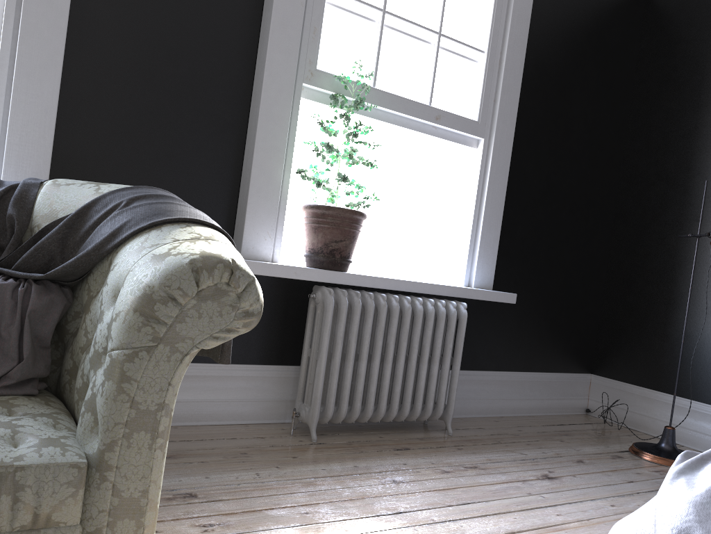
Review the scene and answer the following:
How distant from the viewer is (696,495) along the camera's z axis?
1635mm

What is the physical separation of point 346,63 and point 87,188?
6.13 ft

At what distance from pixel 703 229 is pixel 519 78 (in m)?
1.74

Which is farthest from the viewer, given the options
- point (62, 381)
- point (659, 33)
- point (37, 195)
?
point (659, 33)

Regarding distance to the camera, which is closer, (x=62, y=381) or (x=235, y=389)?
(x=62, y=381)

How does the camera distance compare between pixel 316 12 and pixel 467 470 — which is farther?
pixel 316 12

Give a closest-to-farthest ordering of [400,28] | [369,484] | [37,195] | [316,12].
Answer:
[37,195] < [369,484] < [316,12] < [400,28]

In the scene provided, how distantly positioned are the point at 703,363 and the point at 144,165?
391 cm

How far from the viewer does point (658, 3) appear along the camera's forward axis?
4916mm

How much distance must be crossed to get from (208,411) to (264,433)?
32cm

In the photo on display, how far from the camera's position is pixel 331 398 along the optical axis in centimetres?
331

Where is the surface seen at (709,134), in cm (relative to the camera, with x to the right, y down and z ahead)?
(257, -105, 447)

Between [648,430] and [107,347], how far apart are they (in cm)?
424

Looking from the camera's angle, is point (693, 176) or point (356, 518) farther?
point (693, 176)

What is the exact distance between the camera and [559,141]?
4628 mm

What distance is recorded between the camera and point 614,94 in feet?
16.1

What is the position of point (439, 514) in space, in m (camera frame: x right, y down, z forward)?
(0.34, 0.96, 2.52)

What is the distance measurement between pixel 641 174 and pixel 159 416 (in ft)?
14.8

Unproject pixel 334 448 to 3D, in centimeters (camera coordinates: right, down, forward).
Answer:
(-11, 88, 320)

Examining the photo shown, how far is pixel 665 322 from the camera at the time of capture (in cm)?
461

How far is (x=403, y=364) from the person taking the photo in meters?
3.54

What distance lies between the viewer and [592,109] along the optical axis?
4798 millimetres

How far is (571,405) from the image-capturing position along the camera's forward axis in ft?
16.2
